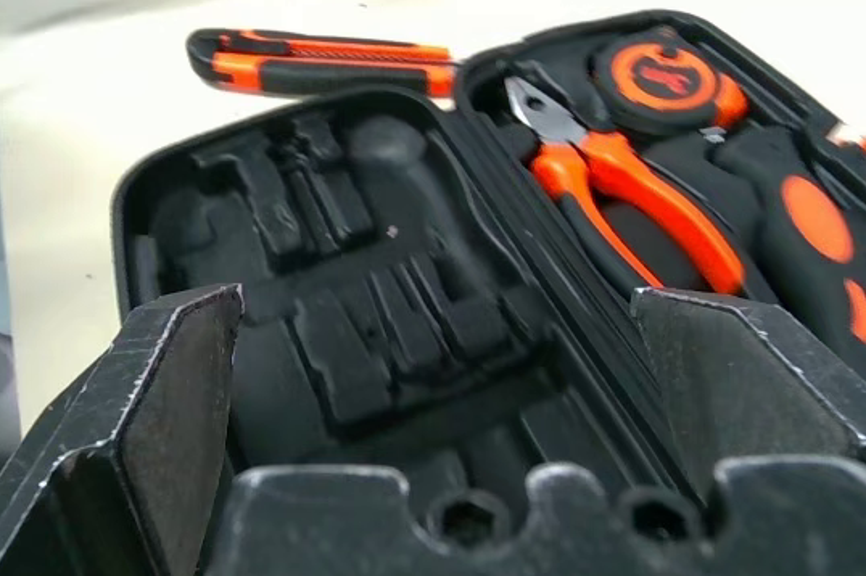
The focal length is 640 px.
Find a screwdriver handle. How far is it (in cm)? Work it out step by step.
Position in the image: (818, 269)
Endpoints: (772, 286), (853, 238)
Size in pixels = sqrt((853 - 772)^2 + (286 - 238)^2) = 94 px
Physical size: about 3.4 cm
Depth = focal length * physical size / size in pixels = 640 * 3.4 / 94 = 23.1 cm
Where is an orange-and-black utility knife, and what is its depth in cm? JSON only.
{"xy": [253, 60], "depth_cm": 30.6}
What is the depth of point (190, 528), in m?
0.07
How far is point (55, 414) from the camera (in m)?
0.06
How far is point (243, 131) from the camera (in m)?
0.26
